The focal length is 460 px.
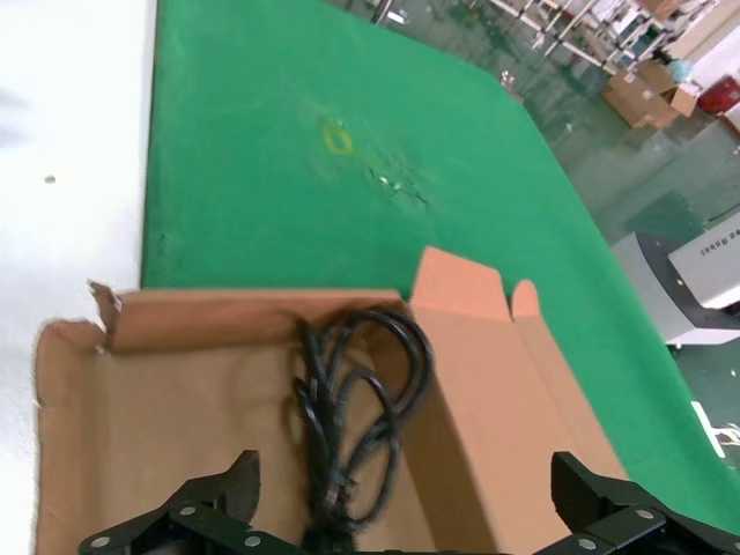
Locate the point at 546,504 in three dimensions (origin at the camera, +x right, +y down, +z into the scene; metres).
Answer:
(0.123, 0.159, 0.317)

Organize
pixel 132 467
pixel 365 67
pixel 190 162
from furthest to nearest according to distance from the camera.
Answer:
1. pixel 365 67
2. pixel 190 162
3. pixel 132 467

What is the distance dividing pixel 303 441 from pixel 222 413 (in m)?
0.052

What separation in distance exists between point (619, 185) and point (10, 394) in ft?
12.031

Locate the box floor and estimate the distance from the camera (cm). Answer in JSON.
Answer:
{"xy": [174, 428], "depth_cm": 24.3}

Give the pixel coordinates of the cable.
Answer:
(346, 404)

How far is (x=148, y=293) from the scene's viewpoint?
0.220 m

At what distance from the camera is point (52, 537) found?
0.166 meters

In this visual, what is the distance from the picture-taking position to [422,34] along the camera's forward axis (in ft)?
10.276

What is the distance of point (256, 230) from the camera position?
353mm

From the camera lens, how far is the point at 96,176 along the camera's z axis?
315 millimetres

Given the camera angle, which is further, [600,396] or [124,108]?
[600,396]

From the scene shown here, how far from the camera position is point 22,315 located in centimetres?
24.4

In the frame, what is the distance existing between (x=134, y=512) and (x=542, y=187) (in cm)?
62.1

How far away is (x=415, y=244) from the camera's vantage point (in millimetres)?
442

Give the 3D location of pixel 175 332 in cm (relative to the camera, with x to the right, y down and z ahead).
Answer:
(-10.9, 2.9, 24.9)

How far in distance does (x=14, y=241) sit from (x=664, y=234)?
360.1cm

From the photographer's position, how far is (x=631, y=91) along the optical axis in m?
4.187

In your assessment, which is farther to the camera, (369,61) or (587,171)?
(587,171)
